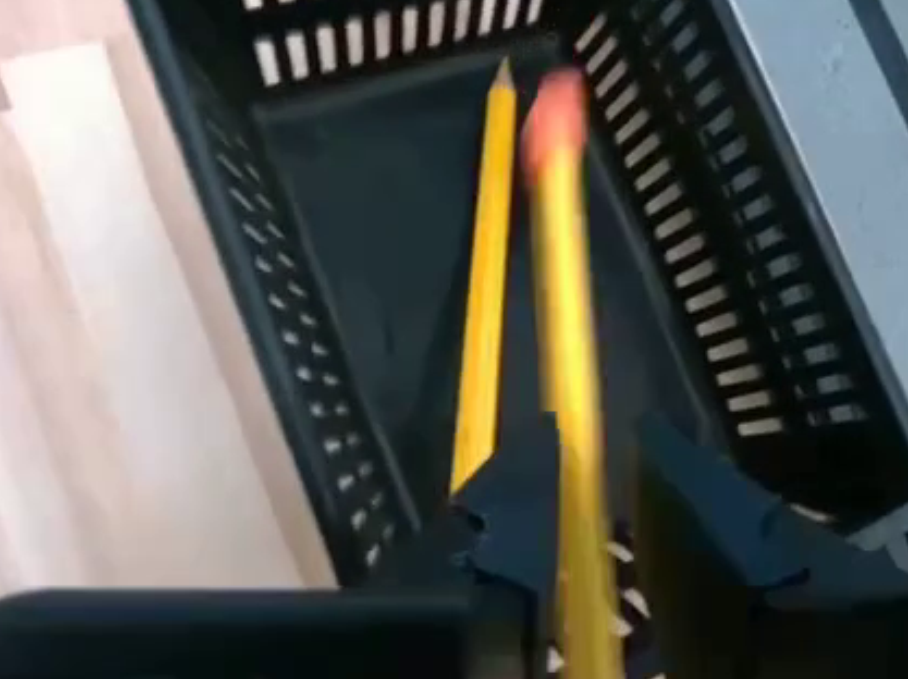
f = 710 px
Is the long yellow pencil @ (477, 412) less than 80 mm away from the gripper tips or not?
yes
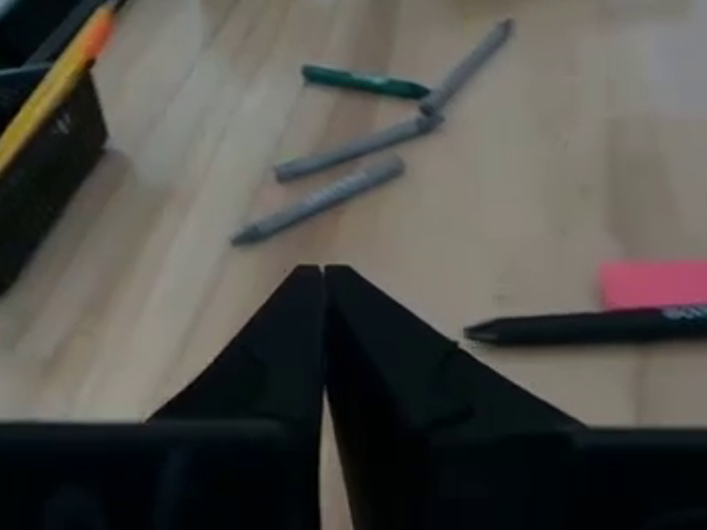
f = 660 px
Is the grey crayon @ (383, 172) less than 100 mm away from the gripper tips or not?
no
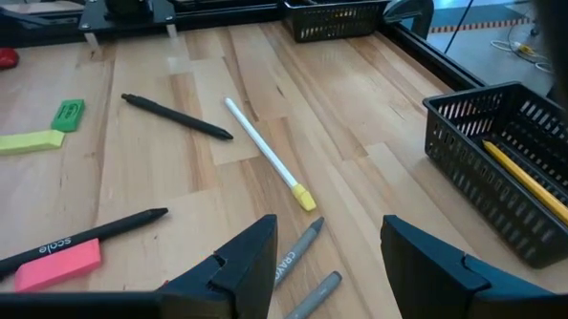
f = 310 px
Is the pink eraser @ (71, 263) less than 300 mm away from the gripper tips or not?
yes
